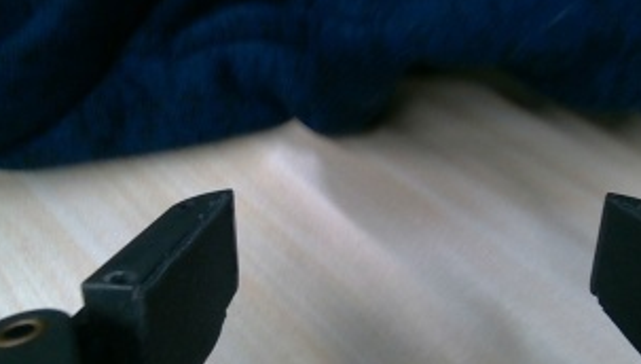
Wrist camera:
Prompt: Is the spot at x=529, y=60 further back in the scene than the cloth near x=242, y=34?
1) No 2) Yes
Response: 1) No

Prompt: Which is further into the scene, the spot at x=373, y=28 or the spot at x=127, y=322?
1) the spot at x=127, y=322 2) the spot at x=373, y=28
Response: 2) the spot at x=373, y=28

Prompt: In this image, which is closer: the spot at x=608, y=240 or the spot at x=445, y=117?
1) the spot at x=445, y=117 2) the spot at x=608, y=240
Response: 2) the spot at x=608, y=240

